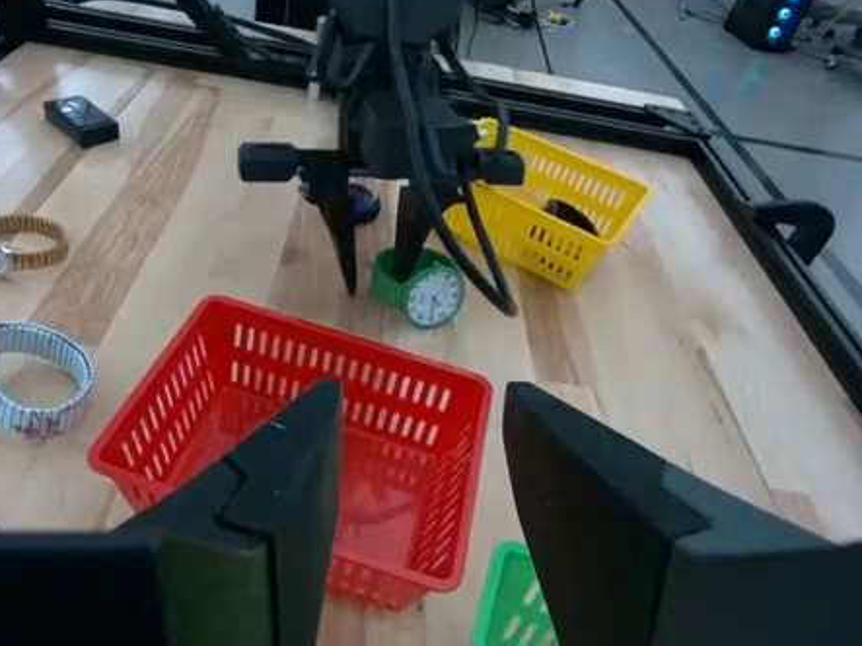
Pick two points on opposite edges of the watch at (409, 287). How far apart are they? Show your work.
Physical span ≈ 6.0 cm
Opposite edges: (372, 287), (464, 287)
Span in the image = 464 - 372 = 92 px
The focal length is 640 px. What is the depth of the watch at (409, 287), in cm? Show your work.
Distance = focal length × physical span / span in the image = 640 × 6.0 / 92 = 41.7 cm
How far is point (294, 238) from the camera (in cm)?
46.9
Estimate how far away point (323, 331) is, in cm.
32.0
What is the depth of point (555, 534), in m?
0.083
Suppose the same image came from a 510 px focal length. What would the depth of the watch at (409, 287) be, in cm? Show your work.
Distance = focal length × physical span / span in the image = 510 × 6.0 / 92 = 33.3 cm
